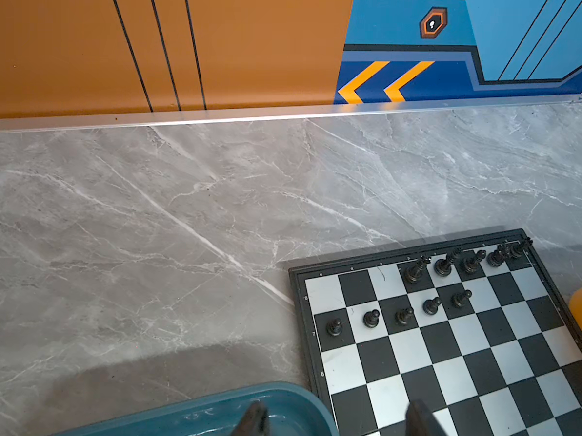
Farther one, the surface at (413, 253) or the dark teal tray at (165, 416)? the surface at (413, 253)
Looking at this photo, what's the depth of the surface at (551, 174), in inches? approximately 19.0 inches
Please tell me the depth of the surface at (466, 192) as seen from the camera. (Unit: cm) approximately 45.0 centimeters
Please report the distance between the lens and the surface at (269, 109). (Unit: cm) approximately 51.0 centimeters
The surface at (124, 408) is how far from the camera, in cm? approximately 30.1 centimeters
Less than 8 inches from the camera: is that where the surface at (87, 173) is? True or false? false
